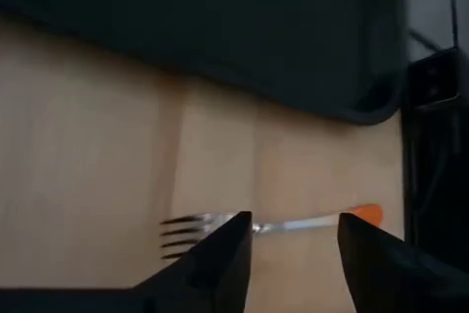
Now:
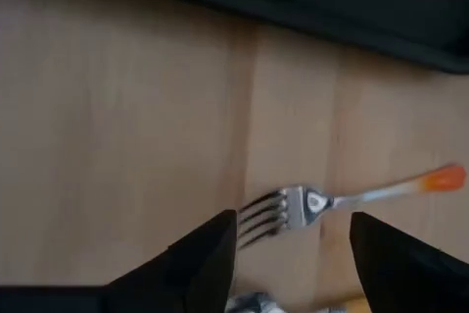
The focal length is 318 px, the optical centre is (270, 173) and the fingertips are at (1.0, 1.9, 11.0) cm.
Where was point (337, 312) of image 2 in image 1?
out of view
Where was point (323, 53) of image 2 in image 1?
[243, 106]
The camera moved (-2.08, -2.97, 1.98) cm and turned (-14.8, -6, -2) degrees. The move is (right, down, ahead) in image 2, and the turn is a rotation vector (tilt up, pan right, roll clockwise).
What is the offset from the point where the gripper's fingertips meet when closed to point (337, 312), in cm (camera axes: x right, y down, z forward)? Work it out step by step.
Same point in image 1: out of view, so can't triangulate
Estimated depth ≈ 16.4 cm
Right of the camera = (x − centre x) × depth / focal length = (337 − 270) × 16.4 / 318 = 3.5 cm
Down from the camera = (y − centre y) × depth / focal length = (312 − 173) × 16.4 / 318 = 7.2 cm
Offset = (right, down, depth) − fingertips = (3.5, 7.2, 16.4) − (1.0, 1.9, 11.0) = (2.5, 5.3, 5.4) cm
Would closing now pinch that exact spot? no
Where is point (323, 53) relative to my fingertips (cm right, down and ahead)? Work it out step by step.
Same point in image 1: (243, 106)
Lens distortion: small
Without the rotation = (243, 106) rotated by (14.8, 6, 2) degrees = (280, 13)
Disparity in x = 280 − 323 = -43 px
Pixels from centre = 280 − 270 = 10 px
Depth = (focal length × move right − pixels from centre × move ahead) / disparity = (318 × (-2.08) − 10 × 1.98) / (-43) = (-661.44 − 19.8) / (-43) = -681.24 / (-43) = 15.8 cm
Right of the camera = (x − centre x) × depth / focal length = (323 − 270) × 15.8 / 318 = 2.6 cm
Down from the camera = (y − centre y) × depth / focal length = (53 − 173) × 15.8 / 318 = -6.0 cm
Offset = (right, down, depth) − fingertips = (2.6, -6.0, 15.8) − (1.0, 1.9, 11.0) = (1.6, -7.9, 4.8) cm
Would closing now pinch that exact spot? no
